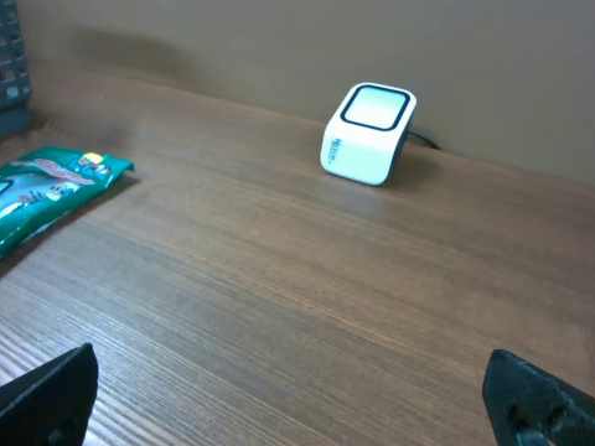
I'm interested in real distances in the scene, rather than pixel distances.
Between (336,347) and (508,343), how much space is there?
13.7 centimetres

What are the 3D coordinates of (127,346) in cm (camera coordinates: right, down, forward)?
(-12.3, 8.9, 28.8)

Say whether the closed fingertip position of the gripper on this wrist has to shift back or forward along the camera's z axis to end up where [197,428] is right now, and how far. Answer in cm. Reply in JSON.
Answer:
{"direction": "forward", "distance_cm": 14.9}

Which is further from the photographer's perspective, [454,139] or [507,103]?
[454,139]

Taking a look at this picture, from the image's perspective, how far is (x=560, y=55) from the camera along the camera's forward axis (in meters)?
0.484

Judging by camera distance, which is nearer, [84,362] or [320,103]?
[84,362]

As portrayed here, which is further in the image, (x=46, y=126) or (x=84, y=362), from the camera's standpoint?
(x=46, y=126)

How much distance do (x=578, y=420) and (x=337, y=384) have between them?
0.736ft

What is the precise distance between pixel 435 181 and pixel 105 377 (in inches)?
16.87

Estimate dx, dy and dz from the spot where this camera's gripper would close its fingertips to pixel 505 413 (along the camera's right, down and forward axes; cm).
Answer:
(4.6, 0.7, -0.8)

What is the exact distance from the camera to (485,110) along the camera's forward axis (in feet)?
1.810

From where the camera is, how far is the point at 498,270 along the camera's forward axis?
0.386m

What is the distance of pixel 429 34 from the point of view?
532mm

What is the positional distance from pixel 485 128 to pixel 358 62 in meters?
0.203

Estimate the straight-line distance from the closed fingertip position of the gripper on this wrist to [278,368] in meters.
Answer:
0.200

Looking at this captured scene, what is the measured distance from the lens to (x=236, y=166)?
1.708ft

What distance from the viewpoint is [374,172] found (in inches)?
19.24

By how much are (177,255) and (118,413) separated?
15.2 centimetres

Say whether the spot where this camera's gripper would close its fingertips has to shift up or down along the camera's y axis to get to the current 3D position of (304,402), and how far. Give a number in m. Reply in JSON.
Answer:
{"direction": "down", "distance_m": 0.083}

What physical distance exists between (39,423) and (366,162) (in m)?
0.447

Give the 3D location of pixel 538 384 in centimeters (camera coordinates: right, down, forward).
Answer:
(4.6, 3.1, 7.6)

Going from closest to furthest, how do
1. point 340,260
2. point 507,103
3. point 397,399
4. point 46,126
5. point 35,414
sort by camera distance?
point 35,414 < point 397,399 < point 340,260 < point 507,103 < point 46,126

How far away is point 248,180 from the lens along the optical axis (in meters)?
0.493

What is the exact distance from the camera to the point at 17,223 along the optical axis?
1.198 feet

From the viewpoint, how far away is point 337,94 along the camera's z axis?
631 millimetres

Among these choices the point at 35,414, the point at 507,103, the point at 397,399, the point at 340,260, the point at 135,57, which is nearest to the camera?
the point at 35,414

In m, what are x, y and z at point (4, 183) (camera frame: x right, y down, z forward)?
(-0.308, -0.041, 0.414)
